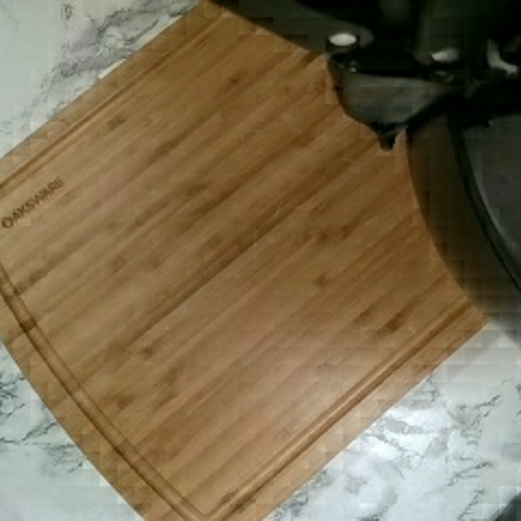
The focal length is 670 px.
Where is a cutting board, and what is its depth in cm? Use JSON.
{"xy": [200, 294], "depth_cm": 43.7}
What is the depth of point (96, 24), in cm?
49.5
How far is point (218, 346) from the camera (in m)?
0.43
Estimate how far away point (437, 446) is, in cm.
42.7
